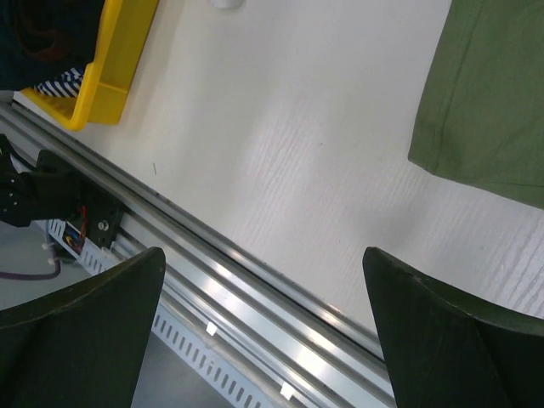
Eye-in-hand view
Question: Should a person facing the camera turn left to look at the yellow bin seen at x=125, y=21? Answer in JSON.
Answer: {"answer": "no"}

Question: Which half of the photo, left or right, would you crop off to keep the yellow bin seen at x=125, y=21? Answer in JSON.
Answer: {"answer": "right"}

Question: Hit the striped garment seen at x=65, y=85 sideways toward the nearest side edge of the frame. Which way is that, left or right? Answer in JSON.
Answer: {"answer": "left"}

